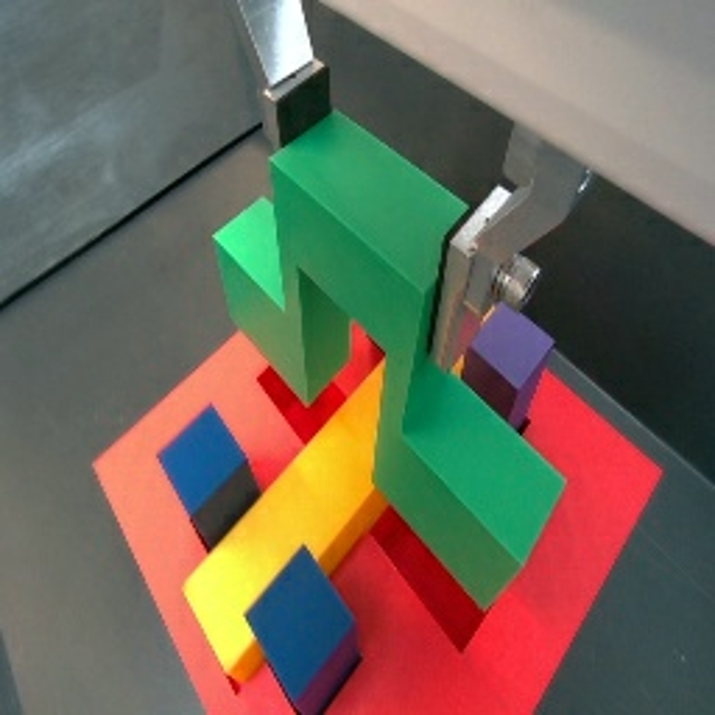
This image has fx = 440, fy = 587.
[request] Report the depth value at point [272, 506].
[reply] Around 209 mm
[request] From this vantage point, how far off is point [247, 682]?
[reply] Around 200 mm
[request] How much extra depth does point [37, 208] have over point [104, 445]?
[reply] Around 76 mm
